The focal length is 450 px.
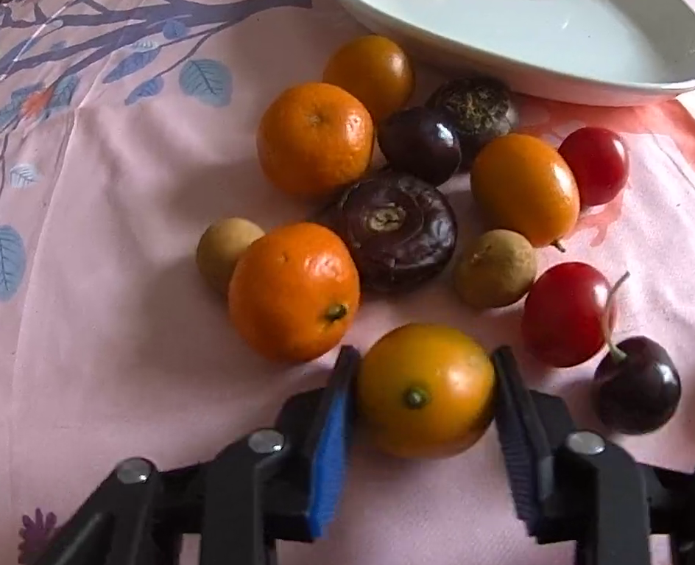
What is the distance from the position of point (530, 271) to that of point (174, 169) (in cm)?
13.9

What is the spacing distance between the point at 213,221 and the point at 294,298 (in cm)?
6.4

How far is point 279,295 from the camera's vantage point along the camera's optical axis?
111mm

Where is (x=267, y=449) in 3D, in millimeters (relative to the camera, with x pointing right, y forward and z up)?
(-16, 80, -31)

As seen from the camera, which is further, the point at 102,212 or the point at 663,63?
the point at 663,63

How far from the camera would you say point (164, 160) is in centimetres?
17.3

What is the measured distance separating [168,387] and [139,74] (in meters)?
0.168

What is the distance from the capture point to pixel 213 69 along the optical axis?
20.3cm

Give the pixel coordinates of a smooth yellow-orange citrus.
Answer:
(425, 389)

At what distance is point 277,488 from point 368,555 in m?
0.047

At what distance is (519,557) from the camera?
0.328 ft

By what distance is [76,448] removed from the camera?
0.118 metres

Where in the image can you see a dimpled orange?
[295, 289]

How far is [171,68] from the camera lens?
205mm

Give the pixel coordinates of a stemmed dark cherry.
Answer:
[636, 383]

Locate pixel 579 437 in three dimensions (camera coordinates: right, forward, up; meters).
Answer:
(0.043, 0.075, -0.031)

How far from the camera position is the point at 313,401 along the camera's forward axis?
0.333 feet

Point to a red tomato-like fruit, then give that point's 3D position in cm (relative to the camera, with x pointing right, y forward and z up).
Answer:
[566,313], at (6.0, 11.5, -0.9)

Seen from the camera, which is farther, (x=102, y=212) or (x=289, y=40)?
(x=289, y=40)

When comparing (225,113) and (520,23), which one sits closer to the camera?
(225,113)

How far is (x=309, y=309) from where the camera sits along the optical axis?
112 mm
